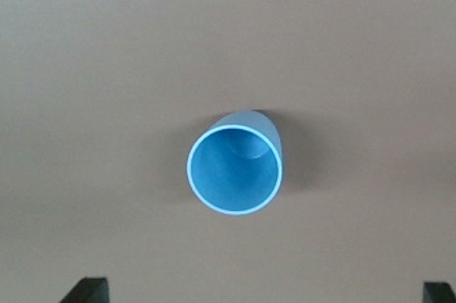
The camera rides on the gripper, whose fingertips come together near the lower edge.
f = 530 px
If you want to line up with the cup @ x=236, y=159, is it a left or a right move?
1: right
2: left
2
Give the along-axis distance from the fingertip plane to the cup @ x=236, y=159.
1: 72 cm
2: 143 cm
3: 36 cm
3
